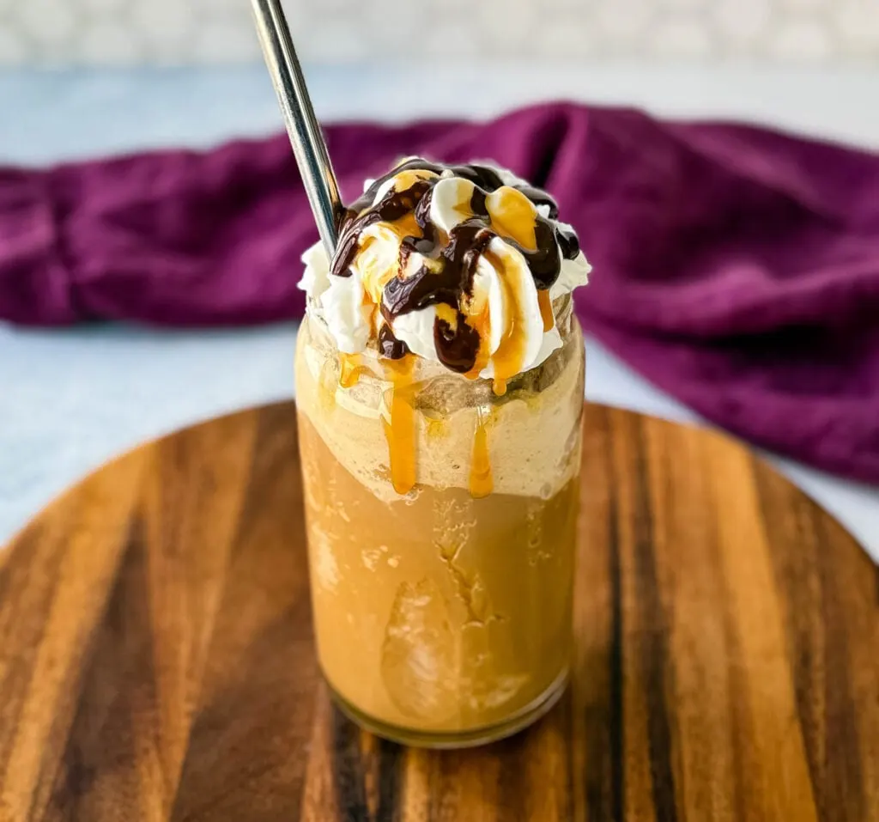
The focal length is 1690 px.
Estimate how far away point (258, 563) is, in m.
0.58
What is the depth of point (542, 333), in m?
0.43
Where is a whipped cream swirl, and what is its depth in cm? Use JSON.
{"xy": [447, 269], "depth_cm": 43.1}
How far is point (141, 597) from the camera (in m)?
0.56
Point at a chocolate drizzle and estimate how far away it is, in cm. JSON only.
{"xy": [446, 253], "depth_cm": 43.2}
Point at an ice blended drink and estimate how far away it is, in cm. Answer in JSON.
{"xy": [441, 453], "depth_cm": 44.8}
